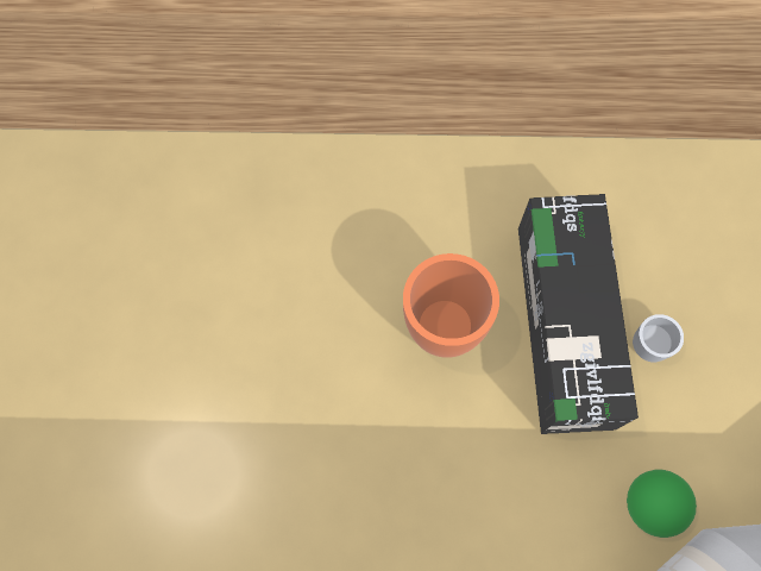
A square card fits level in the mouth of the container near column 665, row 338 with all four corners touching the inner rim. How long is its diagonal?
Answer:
26 millimeters
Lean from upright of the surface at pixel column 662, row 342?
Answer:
90 degrees
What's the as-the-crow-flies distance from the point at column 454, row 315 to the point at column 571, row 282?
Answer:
90 millimeters
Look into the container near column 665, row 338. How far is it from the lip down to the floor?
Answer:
17 millimeters
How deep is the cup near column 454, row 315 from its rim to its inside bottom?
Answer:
65 millimeters
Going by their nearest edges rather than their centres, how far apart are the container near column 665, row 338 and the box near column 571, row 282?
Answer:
20 millimeters
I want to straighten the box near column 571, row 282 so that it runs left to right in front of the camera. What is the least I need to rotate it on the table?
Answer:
87 degrees
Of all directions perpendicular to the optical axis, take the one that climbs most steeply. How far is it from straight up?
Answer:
72 degrees
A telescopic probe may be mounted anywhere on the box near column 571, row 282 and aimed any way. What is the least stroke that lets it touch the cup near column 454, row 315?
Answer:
30 millimeters
